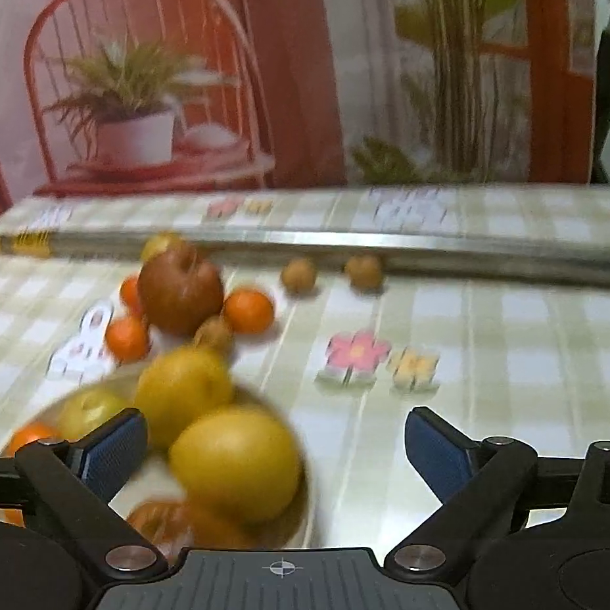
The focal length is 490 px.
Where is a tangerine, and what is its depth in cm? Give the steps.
Pixel: (246, 309)
Edge pixels: (223, 310), (274, 310)
Apparent size = 274 - 223 = 51 px
Physical size ~ 3.7 cm
Depth = focal length * physical size / apparent size = 490 * 3.7 / 51 = 35.5 cm
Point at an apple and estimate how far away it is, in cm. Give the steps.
Pixel: (180, 286)
Edge pixels: (147, 318), (211, 262)
Apparent size = sqrt((211 - 147)**2 + (318 - 262)**2) = 85 px
Physical size ~ 6.3 cm
Depth = focal length * physical size / apparent size = 490 * 6.3 / 85 = 36.3 cm
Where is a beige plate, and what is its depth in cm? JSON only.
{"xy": [293, 529], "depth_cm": 21.8}
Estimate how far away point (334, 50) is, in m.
0.647
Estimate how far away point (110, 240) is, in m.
0.502
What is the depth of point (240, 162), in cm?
78.9
